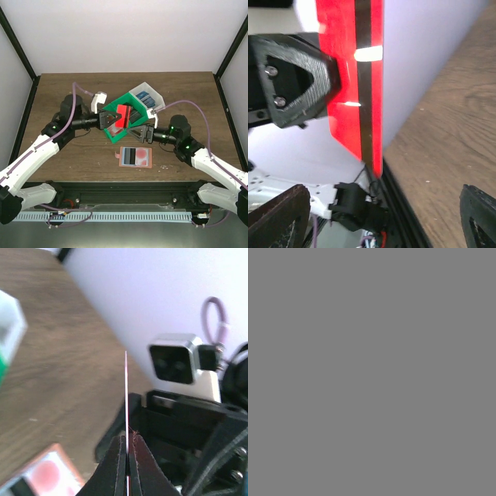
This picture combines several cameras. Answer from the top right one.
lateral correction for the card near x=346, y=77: Left.
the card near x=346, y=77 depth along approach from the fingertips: 2.7 cm.
